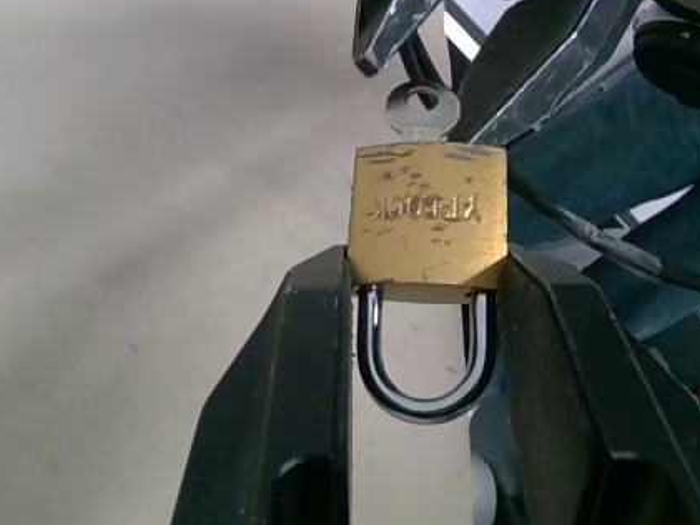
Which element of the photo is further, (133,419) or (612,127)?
(612,127)

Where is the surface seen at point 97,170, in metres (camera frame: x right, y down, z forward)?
(-0.073, -0.027, 0.189)

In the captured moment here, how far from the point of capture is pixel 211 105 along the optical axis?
233 mm

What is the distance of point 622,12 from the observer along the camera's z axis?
0.130 m

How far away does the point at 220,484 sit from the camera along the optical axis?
6.1cm

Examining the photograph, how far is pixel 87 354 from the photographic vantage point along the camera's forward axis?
16.1cm

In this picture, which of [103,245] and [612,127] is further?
[612,127]

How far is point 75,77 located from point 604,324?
0.182 m

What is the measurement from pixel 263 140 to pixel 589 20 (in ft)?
0.468

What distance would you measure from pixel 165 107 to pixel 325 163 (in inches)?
2.66

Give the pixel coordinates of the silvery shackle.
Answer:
[424, 366]

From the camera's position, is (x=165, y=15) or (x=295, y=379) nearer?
(x=295, y=379)

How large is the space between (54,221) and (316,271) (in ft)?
0.365

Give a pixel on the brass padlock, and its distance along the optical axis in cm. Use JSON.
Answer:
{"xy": [428, 221], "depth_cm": 9.6}

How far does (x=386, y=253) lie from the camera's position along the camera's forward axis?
0.310 feet

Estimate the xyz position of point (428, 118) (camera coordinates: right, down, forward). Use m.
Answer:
(0.013, -0.024, 0.107)

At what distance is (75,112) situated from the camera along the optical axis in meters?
0.194

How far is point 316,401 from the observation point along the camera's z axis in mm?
66

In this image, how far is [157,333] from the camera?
175 mm
